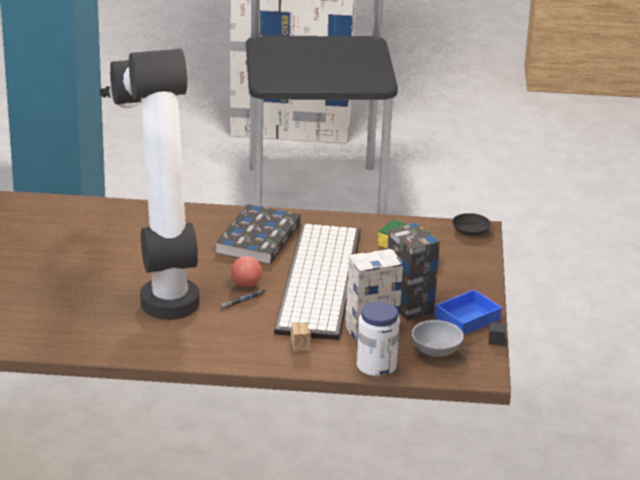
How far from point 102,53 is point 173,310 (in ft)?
9.812

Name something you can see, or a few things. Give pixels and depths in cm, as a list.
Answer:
- box (416,268): 324.3 cm
- bowl (471,223): 364.4 cm

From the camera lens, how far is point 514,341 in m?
4.472

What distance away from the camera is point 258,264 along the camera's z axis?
336.8 centimetres

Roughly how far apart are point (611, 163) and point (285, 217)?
83.30 inches

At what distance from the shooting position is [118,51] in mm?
6103

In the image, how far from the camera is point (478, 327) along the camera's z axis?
128.97 inches

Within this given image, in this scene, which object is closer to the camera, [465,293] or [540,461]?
[465,293]

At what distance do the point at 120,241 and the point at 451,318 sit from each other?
761 millimetres

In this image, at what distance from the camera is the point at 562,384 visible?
4.300 m

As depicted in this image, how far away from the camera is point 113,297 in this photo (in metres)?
3.338

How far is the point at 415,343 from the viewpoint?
317.2 centimetres

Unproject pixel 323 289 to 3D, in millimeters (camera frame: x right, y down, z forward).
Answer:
(7, 102, 3360)

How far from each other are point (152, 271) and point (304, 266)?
0.361 m

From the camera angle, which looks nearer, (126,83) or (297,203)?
(126,83)

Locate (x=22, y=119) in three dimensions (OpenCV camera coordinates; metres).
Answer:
(-0.772, -0.313, 4.237)

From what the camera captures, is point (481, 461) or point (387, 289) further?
point (481, 461)

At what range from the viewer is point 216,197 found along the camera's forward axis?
5.135 meters
